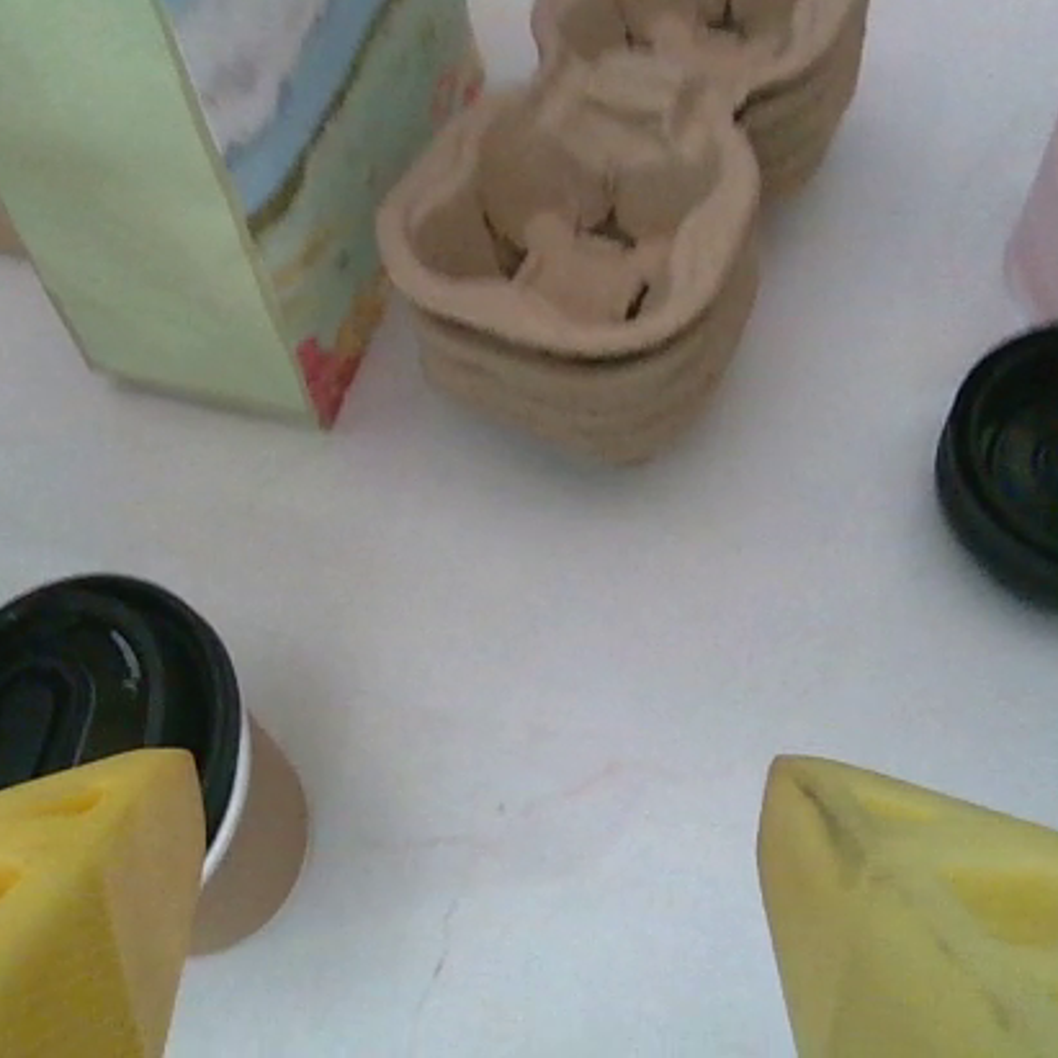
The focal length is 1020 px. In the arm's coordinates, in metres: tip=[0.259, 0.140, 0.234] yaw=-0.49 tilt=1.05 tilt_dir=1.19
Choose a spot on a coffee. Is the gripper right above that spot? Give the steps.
Coffee: at (75, 711)
Where the gripper would land: (629, 993)
Error right in the picture ≈ -0.118 m
Error up in the picture ≈ 0.051 m
Picture right, in the arm's axes = (cos(yaw), sin(yaw)) = (cos(-0.49), sin(-0.49)) = (0.882, -0.471)
Picture up, in the arm's axes = (-sin(yaw), cos(yaw)) = (0.471, 0.882)
Move = error right × picture right + error up × picture up = -0.118 × (0.882, -0.471) + 0.051 × (0.471, 0.882) = (-0.080, 0.101) m
Goal = tip + move = (0.259, 0.140) + (-0.080, 0.101) = (0.179, 0.241) m
Length of the move = √((-0.080)² + 0.101²) = 0.129 m
Lined up (within 0.02 m)? 0.129 ≥ 0.02, so no
